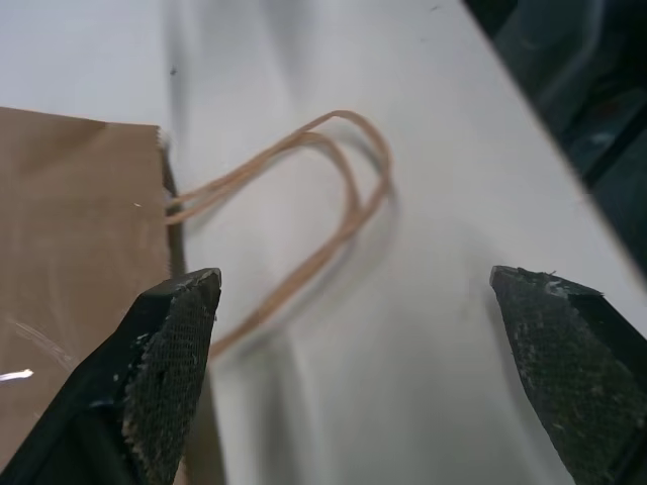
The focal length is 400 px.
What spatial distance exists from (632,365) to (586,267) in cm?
6.0

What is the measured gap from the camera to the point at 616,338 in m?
0.064

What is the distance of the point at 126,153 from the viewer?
18.0cm

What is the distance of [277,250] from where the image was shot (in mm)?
150

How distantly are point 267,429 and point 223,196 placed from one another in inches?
3.75

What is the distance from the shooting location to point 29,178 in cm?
16.4

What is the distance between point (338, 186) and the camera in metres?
0.150

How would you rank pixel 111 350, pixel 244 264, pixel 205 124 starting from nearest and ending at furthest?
pixel 111 350
pixel 244 264
pixel 205 124

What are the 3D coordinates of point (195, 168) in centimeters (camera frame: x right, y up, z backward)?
(-5.9, 3.6, -18.6)

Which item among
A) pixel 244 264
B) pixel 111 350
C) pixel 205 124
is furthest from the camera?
pixel 205 124

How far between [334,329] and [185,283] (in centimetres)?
6.0

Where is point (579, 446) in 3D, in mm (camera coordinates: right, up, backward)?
(45, -35, -69)

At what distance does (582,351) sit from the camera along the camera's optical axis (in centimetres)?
6.8

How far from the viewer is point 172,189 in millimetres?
187

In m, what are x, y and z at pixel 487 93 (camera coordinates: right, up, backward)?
(0.061, 0.057, -0.147)

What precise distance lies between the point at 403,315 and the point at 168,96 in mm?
180

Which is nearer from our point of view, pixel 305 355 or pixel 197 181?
pixel 305 355

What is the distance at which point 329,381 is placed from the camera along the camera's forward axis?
12.4 centimetres

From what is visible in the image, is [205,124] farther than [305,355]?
Yes

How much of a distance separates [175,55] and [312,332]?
0.194 meters

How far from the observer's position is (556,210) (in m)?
0.121

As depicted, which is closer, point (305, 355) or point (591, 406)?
point (591, 406)

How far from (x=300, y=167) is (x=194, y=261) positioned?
2.28 inches
